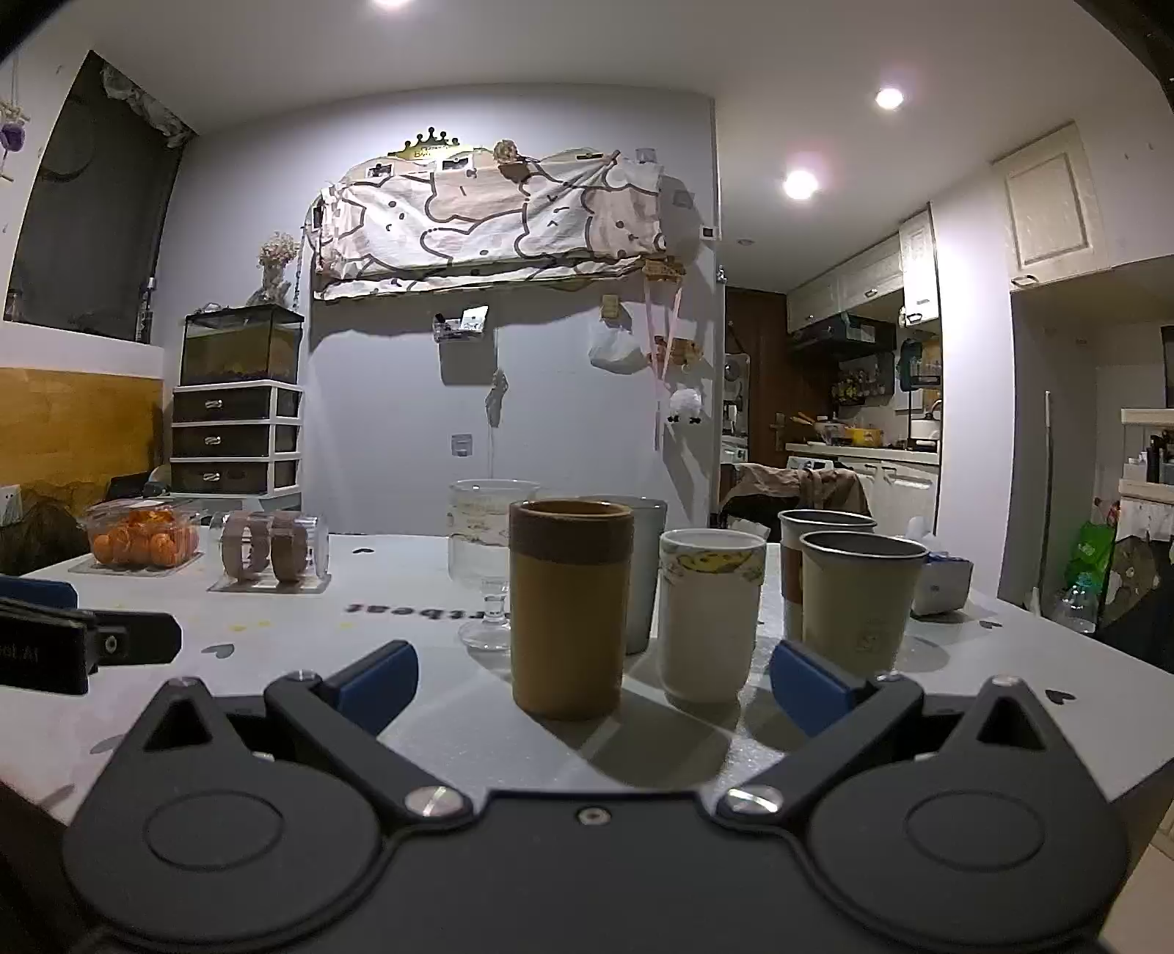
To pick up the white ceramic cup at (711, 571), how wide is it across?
0.058 metres.
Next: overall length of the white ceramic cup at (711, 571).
0.106 metres.
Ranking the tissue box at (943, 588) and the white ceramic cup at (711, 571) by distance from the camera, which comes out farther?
The tissue box.
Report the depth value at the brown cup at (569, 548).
0.280 metres.
